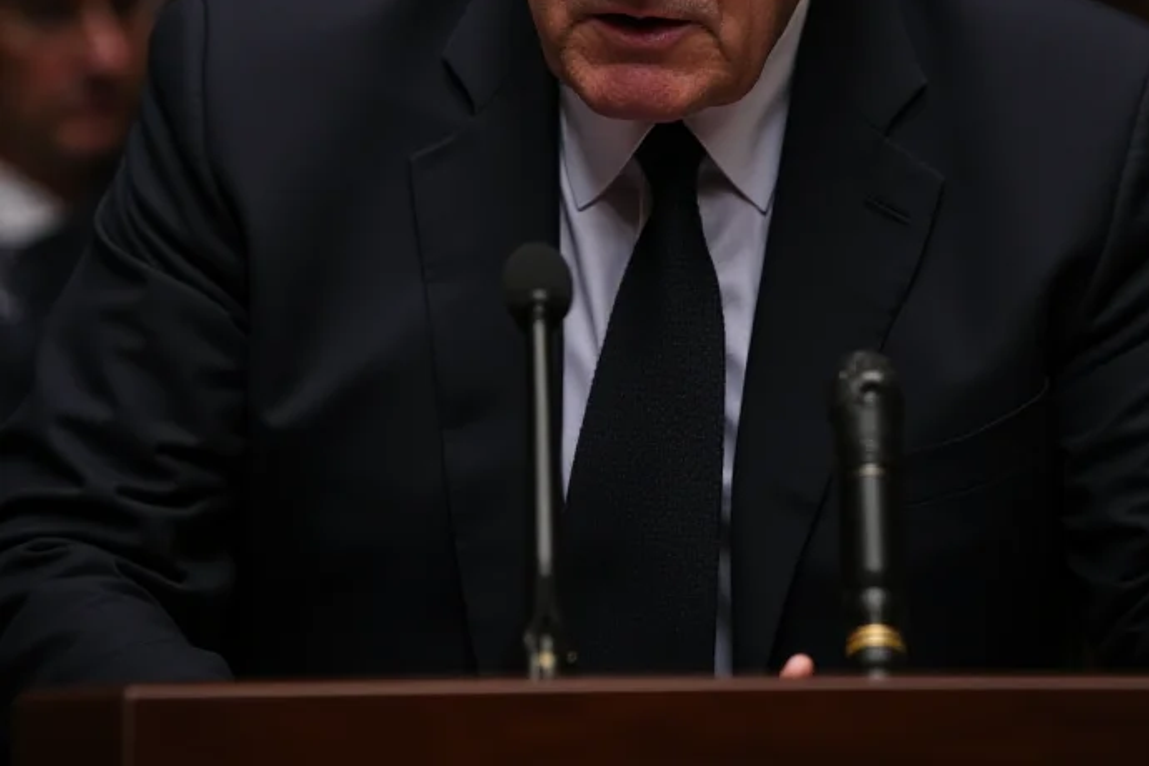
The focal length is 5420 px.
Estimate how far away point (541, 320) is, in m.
3.631
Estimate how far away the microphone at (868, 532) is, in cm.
357.6
